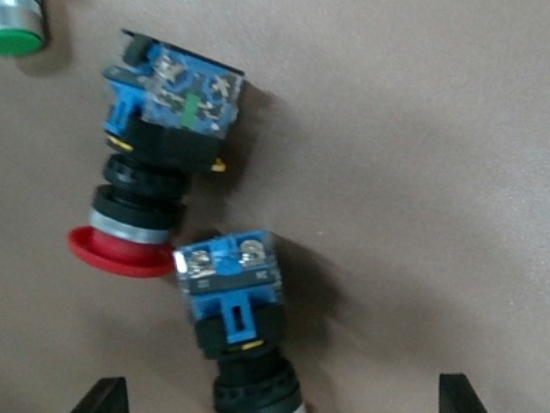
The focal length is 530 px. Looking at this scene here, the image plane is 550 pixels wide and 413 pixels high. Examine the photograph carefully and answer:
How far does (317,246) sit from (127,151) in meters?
0.072

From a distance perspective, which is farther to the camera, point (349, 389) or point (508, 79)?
point (349, 389)

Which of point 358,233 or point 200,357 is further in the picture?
point 200,357

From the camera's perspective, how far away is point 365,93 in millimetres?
182

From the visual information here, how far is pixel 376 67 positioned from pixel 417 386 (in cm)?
11.2

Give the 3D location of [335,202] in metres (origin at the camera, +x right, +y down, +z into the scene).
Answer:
(0.022, -0.002, 0.187)

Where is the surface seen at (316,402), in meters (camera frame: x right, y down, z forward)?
(0.015, 0.071, 0.193)

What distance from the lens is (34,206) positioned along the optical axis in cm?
22.4

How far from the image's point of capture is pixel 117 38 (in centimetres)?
21.0

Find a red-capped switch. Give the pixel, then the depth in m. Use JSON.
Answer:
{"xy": [151, 158], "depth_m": 0.171}

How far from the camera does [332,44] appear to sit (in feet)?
0.606

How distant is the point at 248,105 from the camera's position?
0.640 feet

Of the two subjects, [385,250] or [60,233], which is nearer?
[385,250]

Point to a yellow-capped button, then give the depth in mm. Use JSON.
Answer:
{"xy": [244, 375], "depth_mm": 166}

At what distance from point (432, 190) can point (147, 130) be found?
96 millimetres

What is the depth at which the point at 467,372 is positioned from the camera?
175mm

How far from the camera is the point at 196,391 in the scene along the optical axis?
0.679 feet

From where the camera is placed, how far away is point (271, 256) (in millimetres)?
168

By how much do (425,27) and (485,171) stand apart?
53 millimetres
